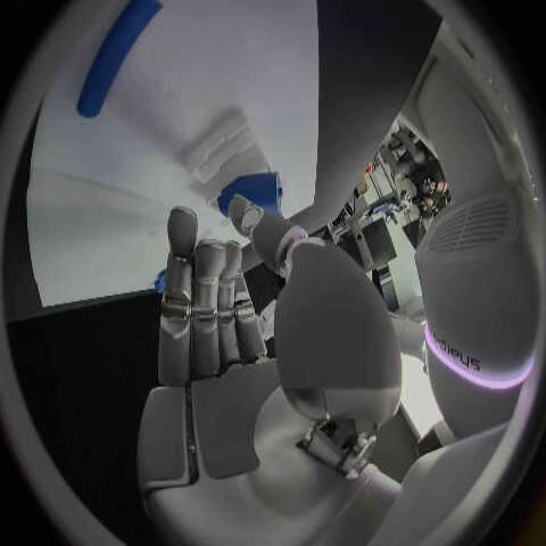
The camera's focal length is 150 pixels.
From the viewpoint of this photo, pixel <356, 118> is 5.3 inches away.
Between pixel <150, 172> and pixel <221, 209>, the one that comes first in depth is pixel <150, 172>.
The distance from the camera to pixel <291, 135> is 5.2 inches.
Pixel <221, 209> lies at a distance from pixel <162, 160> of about 2.6 inches.
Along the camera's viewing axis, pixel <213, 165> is 4.7 inches out.
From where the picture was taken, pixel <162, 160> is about 3.5 inches away.
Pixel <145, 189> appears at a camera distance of 3.9 inches.
